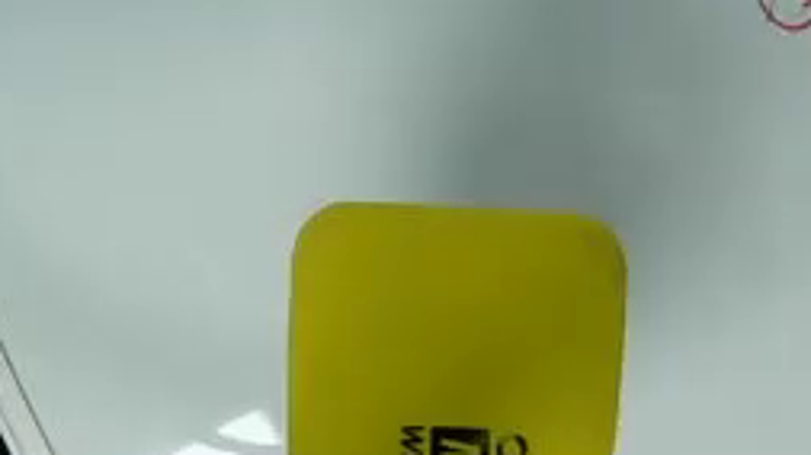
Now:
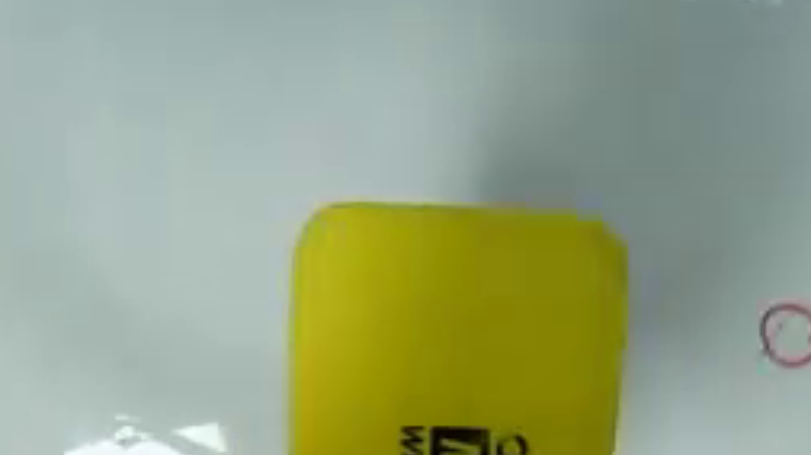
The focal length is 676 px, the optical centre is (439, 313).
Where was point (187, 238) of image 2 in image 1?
[228, 38]
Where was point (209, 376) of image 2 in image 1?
[280, 149]
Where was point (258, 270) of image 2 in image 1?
[302, 44]
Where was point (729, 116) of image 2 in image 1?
out of view
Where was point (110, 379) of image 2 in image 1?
[182, 186]
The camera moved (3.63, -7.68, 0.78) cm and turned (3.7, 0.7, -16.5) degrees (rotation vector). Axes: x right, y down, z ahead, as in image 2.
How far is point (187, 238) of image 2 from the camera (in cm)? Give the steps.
Same point in image 1: (228, 38)
Lens distortion: too large to triangulate
Estimated depth: about 21.7 cm
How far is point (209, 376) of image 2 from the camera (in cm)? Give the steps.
Same point in image 1: (280, 149)
Lens distortion: too large to triangulate
Estimated depth: about 21.8 cm
